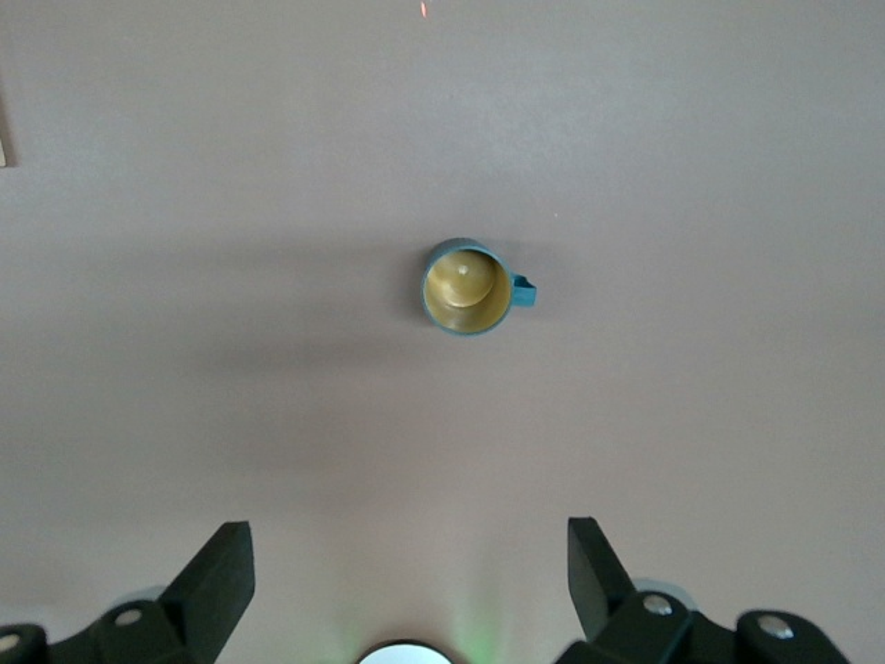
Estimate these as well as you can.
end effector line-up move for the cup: Right: 0.042 m, up: 0.059 m.
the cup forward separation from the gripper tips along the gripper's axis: 0.410 m.
